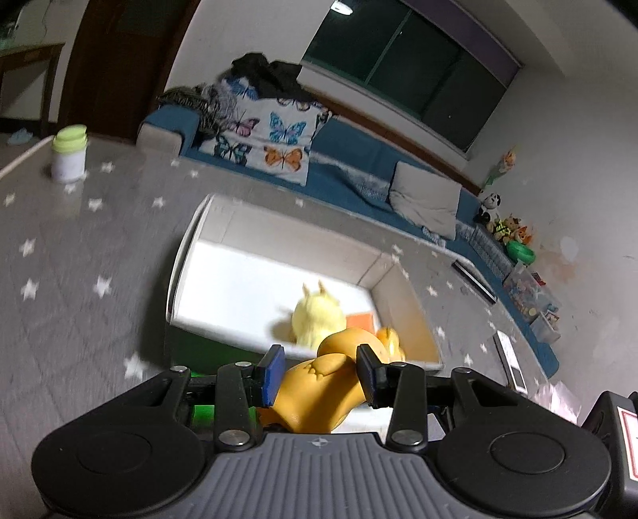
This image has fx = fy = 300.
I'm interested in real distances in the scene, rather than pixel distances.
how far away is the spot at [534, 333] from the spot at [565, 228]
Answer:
around 89.6 centimetres
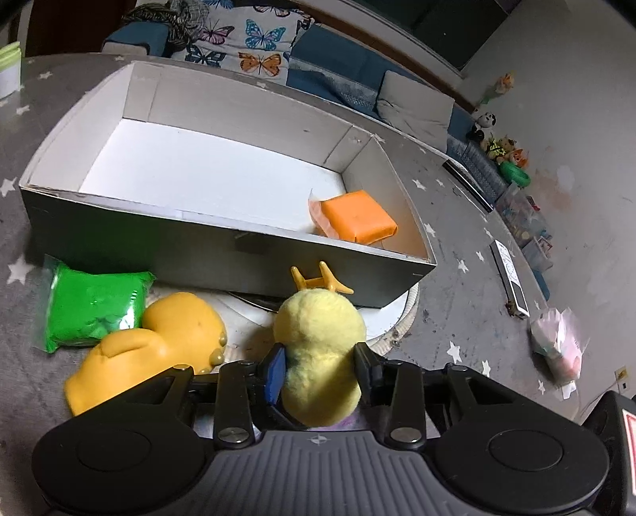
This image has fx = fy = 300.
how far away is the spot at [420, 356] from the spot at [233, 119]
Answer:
around 29.7 centimetres
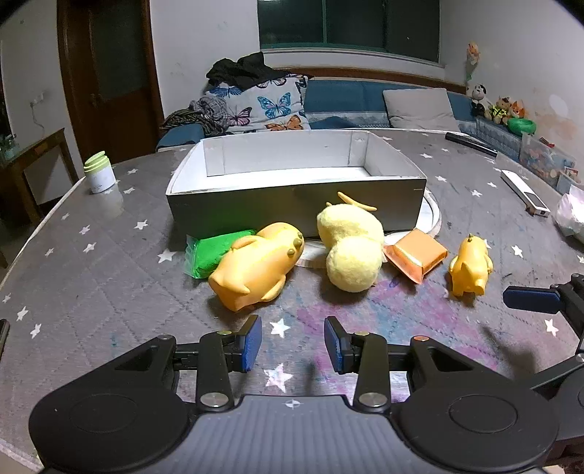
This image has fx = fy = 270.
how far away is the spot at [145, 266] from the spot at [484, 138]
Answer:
around 257.3 centimetres
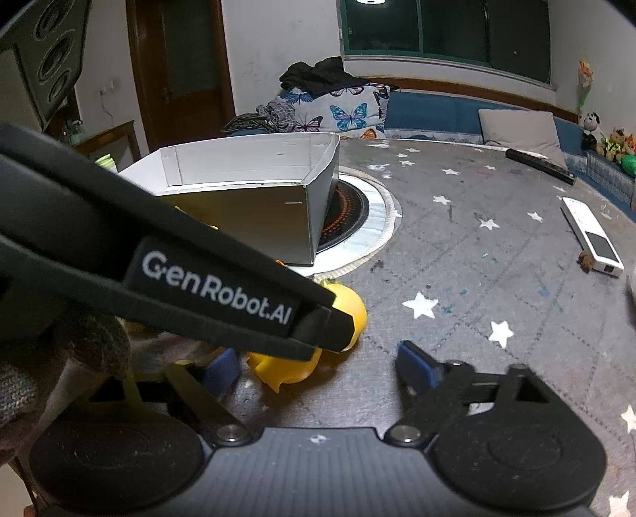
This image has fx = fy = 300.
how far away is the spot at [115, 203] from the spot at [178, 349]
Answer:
around 17.0 centimetres
